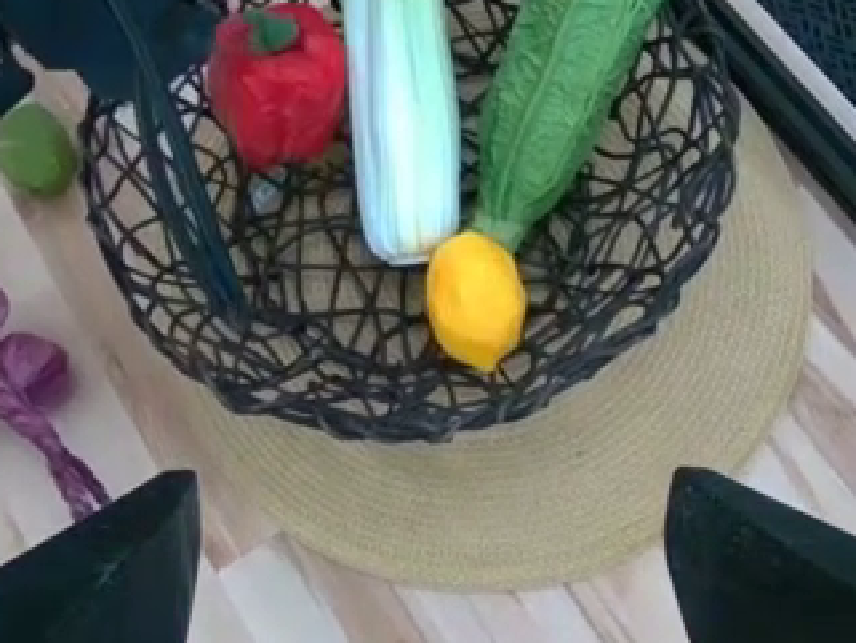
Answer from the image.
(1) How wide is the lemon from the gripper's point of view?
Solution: About 4.9 cm, judging by the image.
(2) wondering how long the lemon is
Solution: My estimate is 7.2 cm.
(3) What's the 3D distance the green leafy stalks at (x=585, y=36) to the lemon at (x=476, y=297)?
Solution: Approximately 13.3 cm.
